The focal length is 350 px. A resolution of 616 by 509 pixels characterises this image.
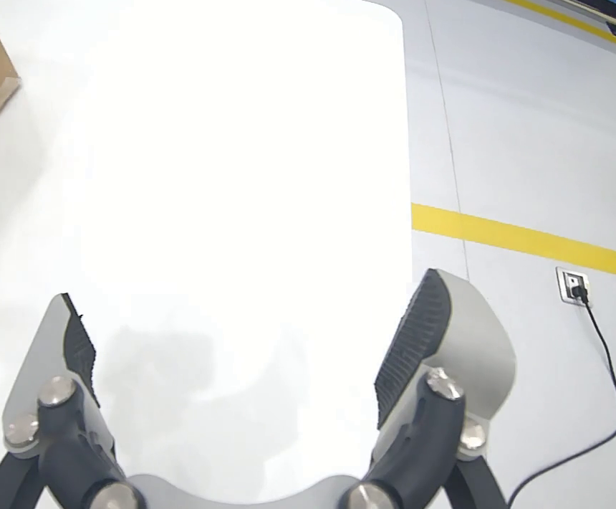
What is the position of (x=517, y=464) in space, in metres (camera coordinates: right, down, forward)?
(0.502, 0.508, 0.865)

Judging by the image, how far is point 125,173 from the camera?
26.2cm

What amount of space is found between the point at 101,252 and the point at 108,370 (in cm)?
8.3

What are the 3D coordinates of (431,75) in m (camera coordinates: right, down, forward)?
(0.526, -0.756, 1.529)

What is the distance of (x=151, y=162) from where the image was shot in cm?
27.2

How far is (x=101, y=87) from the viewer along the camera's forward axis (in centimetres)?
29.3

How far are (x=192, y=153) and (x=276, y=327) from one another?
163mm

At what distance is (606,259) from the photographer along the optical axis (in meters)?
1.331

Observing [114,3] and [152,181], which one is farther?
[114,3]

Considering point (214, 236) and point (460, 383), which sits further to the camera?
point (214, 236)

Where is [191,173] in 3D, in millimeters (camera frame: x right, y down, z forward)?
(-97, -64, 276)

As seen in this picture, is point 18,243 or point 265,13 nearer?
point 18,243

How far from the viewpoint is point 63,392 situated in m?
0.069

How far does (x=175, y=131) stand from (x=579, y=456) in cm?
118.4

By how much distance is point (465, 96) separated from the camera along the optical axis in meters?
1.522

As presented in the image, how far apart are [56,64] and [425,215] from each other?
3.675 feet

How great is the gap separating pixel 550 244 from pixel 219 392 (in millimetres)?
1414

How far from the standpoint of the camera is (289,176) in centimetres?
29.8

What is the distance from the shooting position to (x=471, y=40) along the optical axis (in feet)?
5.628

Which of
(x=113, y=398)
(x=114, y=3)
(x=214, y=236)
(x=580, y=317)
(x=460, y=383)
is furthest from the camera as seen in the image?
(x=580, y=317)

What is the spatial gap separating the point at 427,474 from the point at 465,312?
0.124 ft

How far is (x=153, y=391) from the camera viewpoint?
20.2 cm

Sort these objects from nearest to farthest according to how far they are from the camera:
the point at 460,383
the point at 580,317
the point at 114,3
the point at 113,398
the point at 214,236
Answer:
the point at 460,383, the point at 113,398, the point at 214,236, the point at 114,3, the point at 580,317
